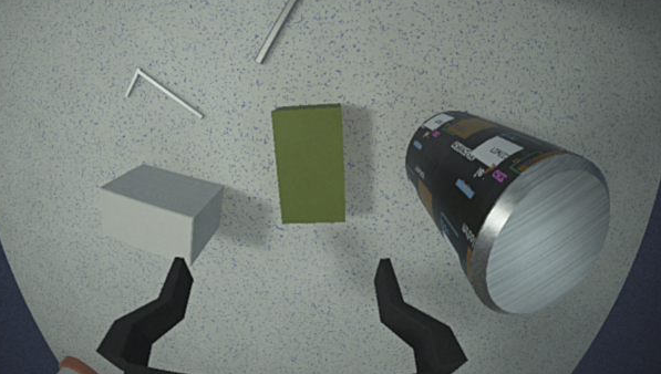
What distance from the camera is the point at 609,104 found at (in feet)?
0.624

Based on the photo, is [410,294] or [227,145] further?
[410,294]

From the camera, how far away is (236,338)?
0.270 meters

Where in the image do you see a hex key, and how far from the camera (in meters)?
(164, 90), 0.189 meters

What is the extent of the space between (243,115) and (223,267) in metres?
0.123

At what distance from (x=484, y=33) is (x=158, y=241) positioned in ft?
0.808

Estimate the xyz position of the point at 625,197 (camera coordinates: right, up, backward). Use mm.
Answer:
(289, -18, -219)

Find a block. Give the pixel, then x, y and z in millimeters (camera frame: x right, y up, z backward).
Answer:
[310,163], at (-11, 14, -182)

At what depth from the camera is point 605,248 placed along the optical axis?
0.778 feet

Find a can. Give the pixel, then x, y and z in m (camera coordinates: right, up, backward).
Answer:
(509, 208), at (0.056, -0.007, -0.089)

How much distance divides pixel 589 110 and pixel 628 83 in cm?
6.1

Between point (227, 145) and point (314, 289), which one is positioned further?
point (314, 289)

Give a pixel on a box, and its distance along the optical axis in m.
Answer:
(162,211), 0.163 m

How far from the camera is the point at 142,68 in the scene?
0.613 ft

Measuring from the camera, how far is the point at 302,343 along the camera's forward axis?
269mm

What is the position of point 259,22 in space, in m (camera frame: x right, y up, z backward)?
(-0.043, 0.103, -0.178)

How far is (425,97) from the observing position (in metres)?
0.194

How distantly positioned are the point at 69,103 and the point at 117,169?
0.247 ft

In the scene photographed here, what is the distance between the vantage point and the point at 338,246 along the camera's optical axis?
0.232 m

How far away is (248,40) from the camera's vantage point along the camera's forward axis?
0.182 m
